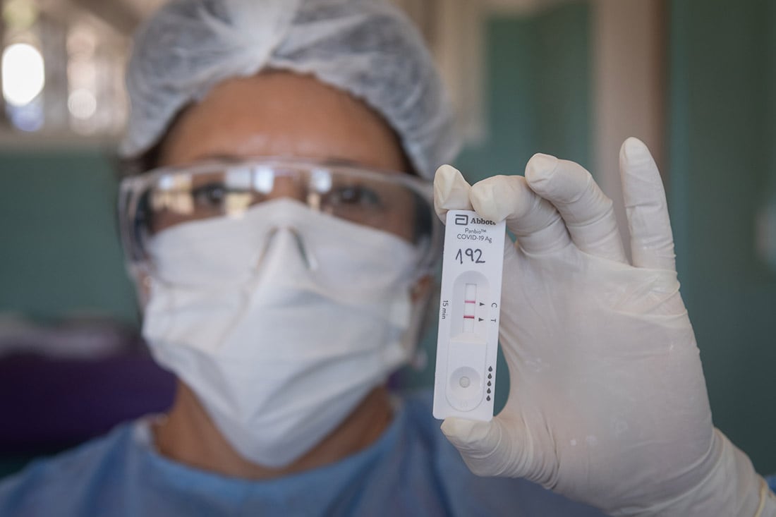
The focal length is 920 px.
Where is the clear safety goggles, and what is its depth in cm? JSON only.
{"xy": [268, 184], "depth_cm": 44.0}
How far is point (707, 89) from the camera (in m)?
0.548
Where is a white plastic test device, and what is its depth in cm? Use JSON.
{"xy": [468, 316], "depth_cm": 31.7}
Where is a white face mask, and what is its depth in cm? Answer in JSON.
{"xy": [280, 319], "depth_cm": 41.9}
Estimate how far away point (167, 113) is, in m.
0.488
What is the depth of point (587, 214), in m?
0.324
